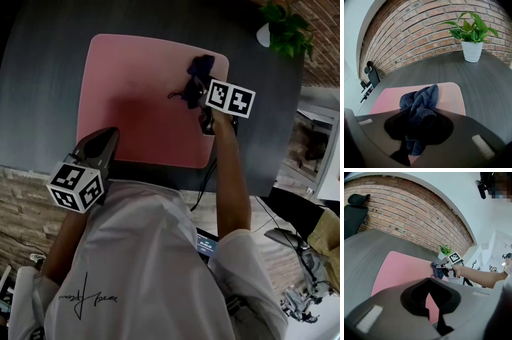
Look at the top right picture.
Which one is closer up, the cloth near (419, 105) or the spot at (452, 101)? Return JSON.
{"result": "cloth near (419, 105)"}

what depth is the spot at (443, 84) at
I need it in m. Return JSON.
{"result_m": 0.170}

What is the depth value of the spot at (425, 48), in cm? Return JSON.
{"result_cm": 35.3}

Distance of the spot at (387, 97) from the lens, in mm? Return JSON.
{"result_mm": 214}

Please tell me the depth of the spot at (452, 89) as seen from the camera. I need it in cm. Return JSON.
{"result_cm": 14.8}

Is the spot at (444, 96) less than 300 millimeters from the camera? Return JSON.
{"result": true}

